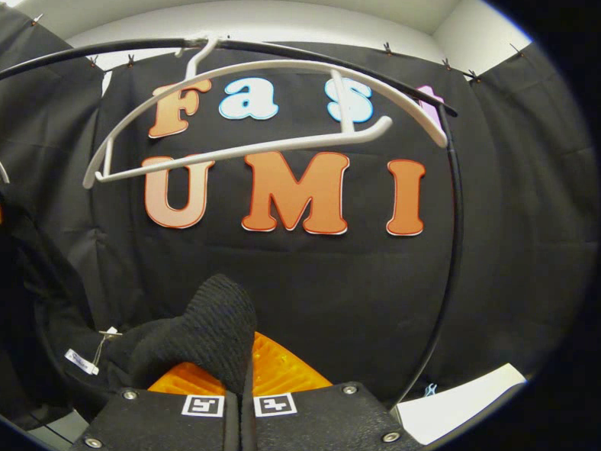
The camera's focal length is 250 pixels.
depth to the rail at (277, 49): 242 mm
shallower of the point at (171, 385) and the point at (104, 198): the point at (171, 385)
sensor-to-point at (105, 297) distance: 822 mm
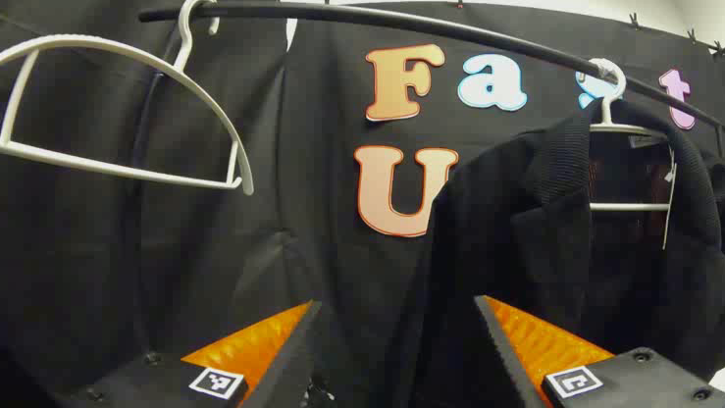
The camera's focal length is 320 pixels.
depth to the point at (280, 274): 995 mm
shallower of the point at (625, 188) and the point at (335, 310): the point at (625, 188)
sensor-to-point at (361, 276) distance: 985 mm
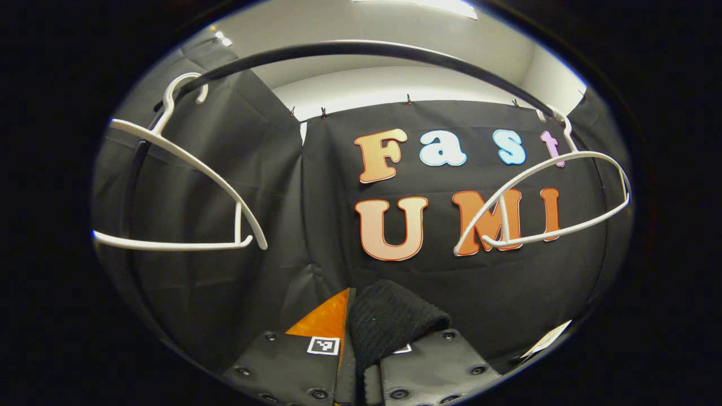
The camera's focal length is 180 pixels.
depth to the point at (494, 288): 540 mm
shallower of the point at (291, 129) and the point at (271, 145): the point at (271, 145)
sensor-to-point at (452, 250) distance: 639 mm
